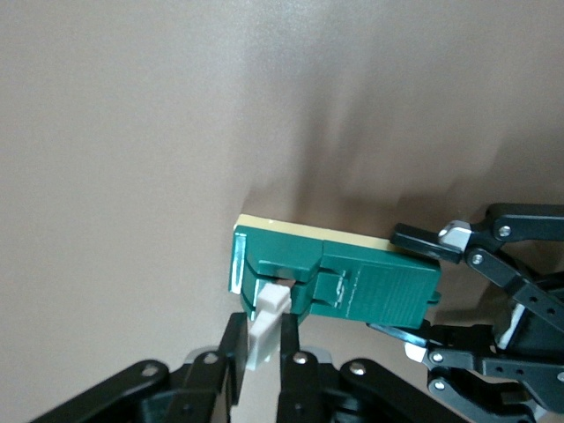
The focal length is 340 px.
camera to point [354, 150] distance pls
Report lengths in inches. About 7.6 inches.
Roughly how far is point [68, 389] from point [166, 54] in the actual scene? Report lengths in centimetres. About 28.6 centimetres.
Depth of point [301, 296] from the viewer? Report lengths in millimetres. About 178 millimetres.
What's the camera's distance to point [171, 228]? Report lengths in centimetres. About 22.1 centimetres.
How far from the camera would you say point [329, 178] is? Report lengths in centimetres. About 20.0 centimetres.
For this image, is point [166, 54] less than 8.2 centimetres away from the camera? No.
